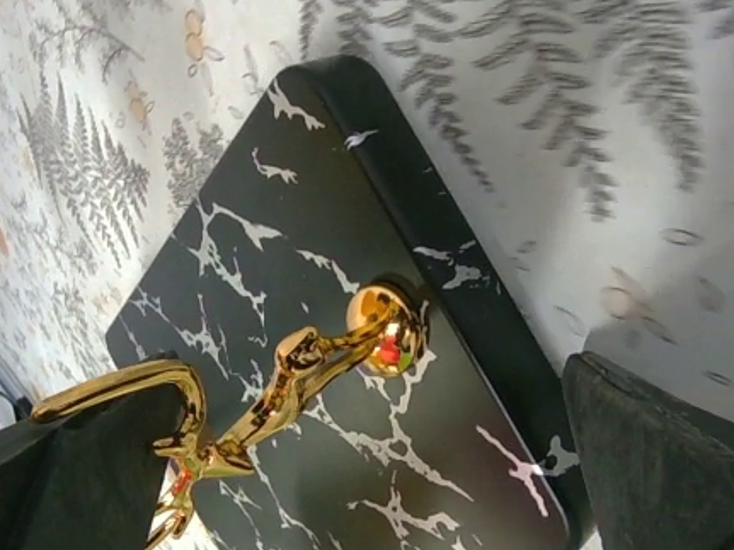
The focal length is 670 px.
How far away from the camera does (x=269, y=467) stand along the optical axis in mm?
251

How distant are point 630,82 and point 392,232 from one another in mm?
61

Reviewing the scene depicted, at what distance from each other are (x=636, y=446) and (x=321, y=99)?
10.4 cm

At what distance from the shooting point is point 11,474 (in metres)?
0.081

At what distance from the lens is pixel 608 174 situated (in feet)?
0.438

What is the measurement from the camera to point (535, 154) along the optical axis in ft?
0.473

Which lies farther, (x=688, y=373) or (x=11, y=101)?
(x=11, y=101)

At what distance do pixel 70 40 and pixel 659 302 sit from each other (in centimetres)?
27.5

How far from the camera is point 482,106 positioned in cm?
14.9

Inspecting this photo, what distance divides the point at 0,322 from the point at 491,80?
67.6cm

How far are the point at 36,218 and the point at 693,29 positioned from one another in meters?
0.432

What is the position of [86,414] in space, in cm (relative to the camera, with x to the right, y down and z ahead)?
(-4.3, 2.2, 10.3)

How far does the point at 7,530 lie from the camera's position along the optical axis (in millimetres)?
79

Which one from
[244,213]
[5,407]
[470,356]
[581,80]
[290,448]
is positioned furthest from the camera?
[5,407]

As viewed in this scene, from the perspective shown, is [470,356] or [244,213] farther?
[244,213]

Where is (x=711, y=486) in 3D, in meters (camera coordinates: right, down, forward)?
(0.043, 0.027, 0.082)

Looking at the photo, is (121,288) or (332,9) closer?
(332,9)

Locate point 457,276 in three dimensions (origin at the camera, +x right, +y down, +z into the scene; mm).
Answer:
(21, 0, 158)

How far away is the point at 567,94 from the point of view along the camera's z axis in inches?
5.25

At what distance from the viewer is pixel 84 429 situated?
0.325ft

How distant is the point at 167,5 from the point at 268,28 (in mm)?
57

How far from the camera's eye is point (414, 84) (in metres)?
0.162

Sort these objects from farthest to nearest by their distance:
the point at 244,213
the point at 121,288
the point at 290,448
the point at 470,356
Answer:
the point at 121,288 > the point at 290,448 > the point at 244,213 > the point at 470,356
